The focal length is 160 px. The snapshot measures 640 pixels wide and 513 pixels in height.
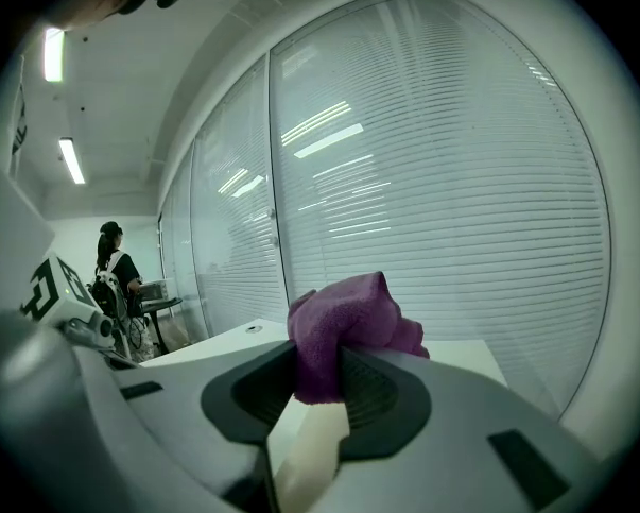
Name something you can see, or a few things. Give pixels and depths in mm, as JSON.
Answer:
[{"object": "bunched purple cloth", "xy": [343, 327], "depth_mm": 100}]

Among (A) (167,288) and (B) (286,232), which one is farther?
(A) (167,288)

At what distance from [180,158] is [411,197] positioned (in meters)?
2.480

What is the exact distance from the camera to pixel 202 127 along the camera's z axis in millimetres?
1088

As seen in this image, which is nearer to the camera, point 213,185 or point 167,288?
point 213,185

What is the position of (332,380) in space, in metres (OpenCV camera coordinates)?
(0.009, 0.083, 0.091)

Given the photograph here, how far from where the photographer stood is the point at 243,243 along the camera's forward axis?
72.4 cm

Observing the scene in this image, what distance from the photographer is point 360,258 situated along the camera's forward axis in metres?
0.454

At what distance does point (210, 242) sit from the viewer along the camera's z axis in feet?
3.103

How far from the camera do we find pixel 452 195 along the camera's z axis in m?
0.310

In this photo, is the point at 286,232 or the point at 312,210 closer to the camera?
the point at 312,210

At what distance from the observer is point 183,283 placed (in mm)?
1493

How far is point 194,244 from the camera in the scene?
44.69 inches

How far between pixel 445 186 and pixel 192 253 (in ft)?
5.477

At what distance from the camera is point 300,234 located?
0.557 m

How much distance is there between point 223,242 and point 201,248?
407mm

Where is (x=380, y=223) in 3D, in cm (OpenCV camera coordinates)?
(16.3, -8.9, 41.4)

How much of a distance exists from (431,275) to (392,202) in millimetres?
213
